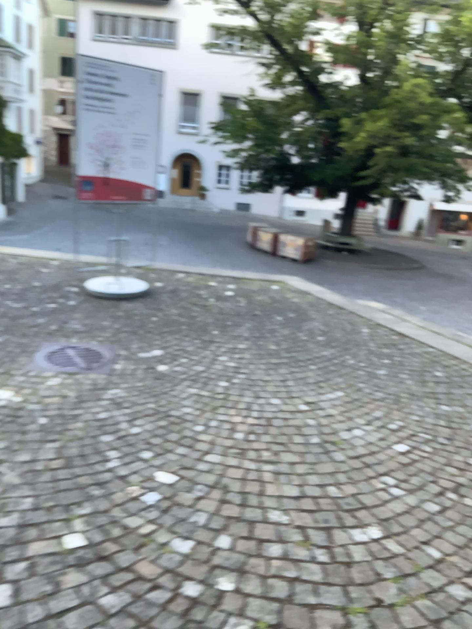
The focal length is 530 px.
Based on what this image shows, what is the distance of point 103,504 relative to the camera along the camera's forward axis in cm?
216

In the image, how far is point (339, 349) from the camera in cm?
452

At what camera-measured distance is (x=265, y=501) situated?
228cm

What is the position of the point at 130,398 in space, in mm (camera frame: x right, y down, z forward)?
(-645, 557, 3270)

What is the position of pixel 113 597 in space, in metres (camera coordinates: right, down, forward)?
(-0.38, 0.91, 1.68)

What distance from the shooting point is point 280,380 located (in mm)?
3730

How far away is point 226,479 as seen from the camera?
7.97ft

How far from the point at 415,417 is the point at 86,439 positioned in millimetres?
1973

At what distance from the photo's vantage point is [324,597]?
5.79 ft

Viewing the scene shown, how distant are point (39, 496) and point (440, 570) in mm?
1585

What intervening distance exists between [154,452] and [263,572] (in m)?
0.95

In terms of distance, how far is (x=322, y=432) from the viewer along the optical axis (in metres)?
3.00

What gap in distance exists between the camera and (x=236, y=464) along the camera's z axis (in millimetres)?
2570

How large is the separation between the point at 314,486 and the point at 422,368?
2.14 meters

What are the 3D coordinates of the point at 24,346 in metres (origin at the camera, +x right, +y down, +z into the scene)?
(-1.58, 0.29, 3.99)

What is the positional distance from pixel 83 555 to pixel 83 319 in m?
3.07

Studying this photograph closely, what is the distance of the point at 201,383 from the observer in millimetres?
3582

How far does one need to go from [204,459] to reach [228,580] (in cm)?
83
